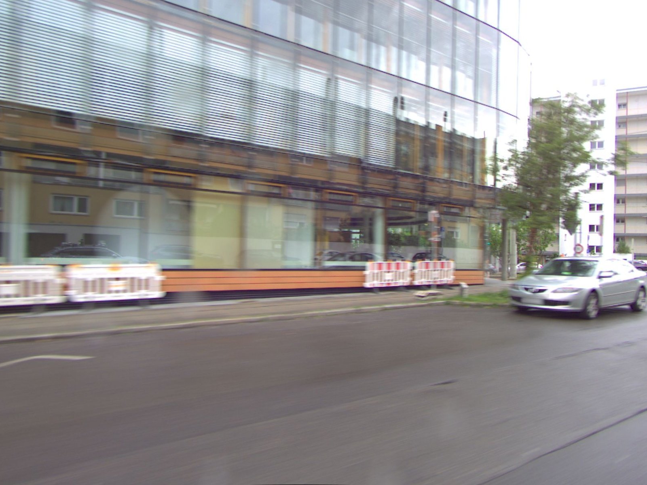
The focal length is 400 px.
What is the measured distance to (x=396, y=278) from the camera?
566 inches

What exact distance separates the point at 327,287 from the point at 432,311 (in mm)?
3385

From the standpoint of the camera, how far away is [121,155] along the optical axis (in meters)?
9.49

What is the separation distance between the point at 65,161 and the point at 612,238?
72692 millimetres

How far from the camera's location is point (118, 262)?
430 inches

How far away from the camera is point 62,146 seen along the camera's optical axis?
887 cm

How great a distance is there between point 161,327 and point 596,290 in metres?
10.1

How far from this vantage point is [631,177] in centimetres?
6164

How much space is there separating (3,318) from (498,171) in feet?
45.4

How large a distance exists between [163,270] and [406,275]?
27.4 feet

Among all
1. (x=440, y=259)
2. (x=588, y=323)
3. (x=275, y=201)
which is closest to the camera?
(x=588, y=323)

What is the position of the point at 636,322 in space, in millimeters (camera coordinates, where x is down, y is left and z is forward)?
(1844, -7454, 9898)

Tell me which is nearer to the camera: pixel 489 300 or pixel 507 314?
pixel 507 314

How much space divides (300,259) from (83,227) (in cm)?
880

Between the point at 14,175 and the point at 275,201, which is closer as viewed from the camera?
the point at 14,175

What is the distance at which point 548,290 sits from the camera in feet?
31.6

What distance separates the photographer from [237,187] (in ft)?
37.8

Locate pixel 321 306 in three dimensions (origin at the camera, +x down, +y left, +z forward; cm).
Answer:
(173, 7, 1110)

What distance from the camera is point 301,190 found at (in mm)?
12488

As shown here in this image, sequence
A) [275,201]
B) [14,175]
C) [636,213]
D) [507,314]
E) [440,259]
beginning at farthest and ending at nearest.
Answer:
[636,213]
[440,259]
[275,201]
[507,314]
[14,175]

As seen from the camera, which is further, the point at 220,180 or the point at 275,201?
the point at 275,201

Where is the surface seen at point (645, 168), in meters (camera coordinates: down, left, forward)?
(-10.43, -47.14, 61.09)

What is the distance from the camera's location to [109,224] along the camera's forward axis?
1102 cm
